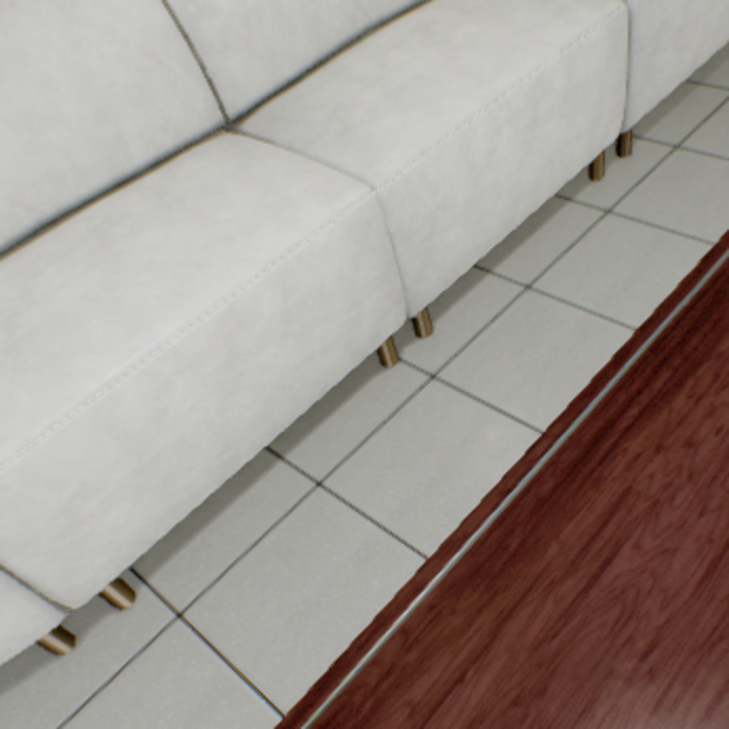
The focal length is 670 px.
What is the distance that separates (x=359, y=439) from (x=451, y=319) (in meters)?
0.56

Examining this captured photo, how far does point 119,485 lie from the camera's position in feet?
5.20

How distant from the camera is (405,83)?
6.91 feet

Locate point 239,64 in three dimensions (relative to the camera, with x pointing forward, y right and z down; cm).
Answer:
(216, -33, -82)

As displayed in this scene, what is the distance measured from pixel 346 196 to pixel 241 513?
90 cm

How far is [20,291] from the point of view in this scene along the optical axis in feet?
5.70

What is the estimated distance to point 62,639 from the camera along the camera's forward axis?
172cm

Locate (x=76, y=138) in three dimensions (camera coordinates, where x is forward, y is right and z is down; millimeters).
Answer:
(1937, -699, -541)

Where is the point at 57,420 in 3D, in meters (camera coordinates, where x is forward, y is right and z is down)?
(1.47, -0.61, 0.13)

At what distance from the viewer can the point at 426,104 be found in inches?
79.7

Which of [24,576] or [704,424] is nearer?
[704,424]

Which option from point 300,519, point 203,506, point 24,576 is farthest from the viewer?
point 203,506

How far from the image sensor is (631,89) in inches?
98.6

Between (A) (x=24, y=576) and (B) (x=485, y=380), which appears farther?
(B) (x=485, y=380)

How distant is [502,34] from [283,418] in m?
1.36

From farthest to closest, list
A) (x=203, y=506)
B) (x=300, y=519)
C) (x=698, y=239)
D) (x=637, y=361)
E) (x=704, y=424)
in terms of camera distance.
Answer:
1. (x=698, y=239)
2. (x=203, y=506)
3. (x=300, y=519)
4. (x=637, y=361)
5. (x=704, y=424)

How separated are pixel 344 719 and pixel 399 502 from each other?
923 mm

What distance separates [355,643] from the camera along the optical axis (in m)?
0.99

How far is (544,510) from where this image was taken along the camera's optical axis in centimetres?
108

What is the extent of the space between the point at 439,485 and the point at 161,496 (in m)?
0.70

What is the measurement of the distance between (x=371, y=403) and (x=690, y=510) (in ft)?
4.01

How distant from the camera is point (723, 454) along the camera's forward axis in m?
1.06

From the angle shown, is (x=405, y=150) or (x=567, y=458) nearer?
(x=567, y=458)
